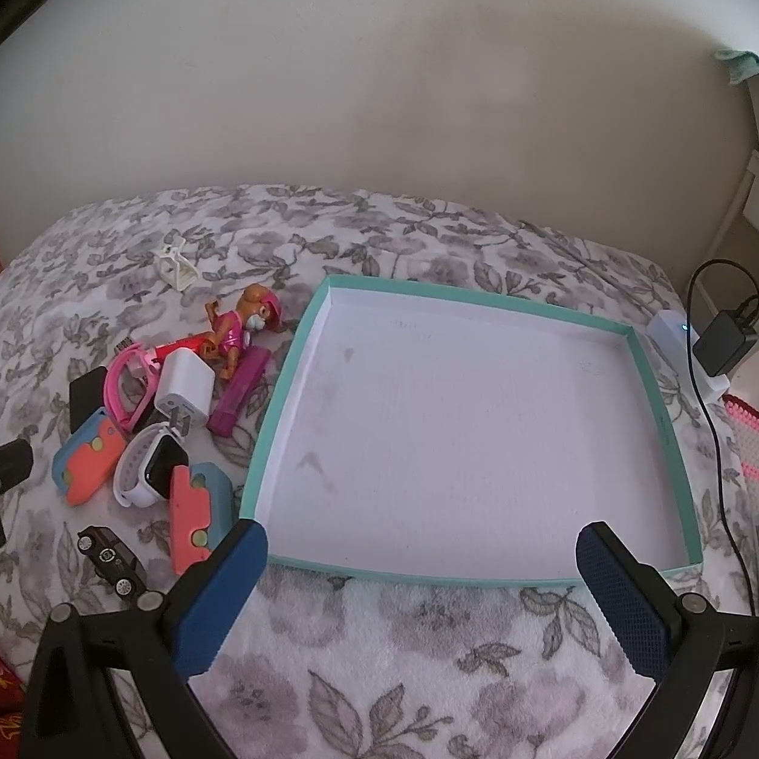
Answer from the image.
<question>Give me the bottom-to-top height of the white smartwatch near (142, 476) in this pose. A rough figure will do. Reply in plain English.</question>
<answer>In this pose, the height of the white smartwatch near (142, 476) is 3 centimeters.</answer>
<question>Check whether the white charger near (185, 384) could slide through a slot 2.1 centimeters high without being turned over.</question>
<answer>no</answer>
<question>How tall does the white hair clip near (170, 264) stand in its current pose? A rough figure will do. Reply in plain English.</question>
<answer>As it sits, the white hair clip near (170, 264) is 4 centimeters tall.</answer>
